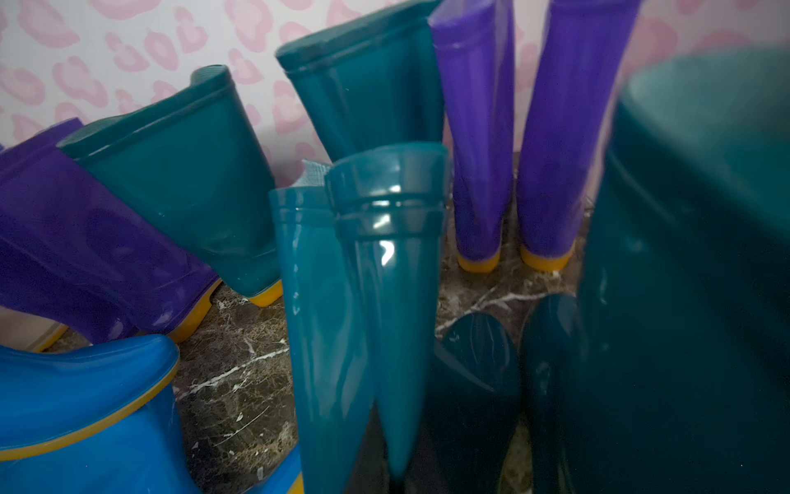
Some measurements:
Suppose a robot drags the purple boot seen at <64, 220> a little to the left. Relative to the image, is that toward the centre or away from the centre? away from the centre
Where should a robot be, right or left of the purple boot seen at <64, 220>, to push it away from the side edge of the picture it's nearest? left
If this photo were cut into a left photo and a right photo, which one, right or left, would the paper-stuffed teal boot seen at <177, 157> mostly be missing from? right
To centre the paper-stuffed teal boot seen at <177, 157>, which direction would be counterproductive to pan, right or left? right
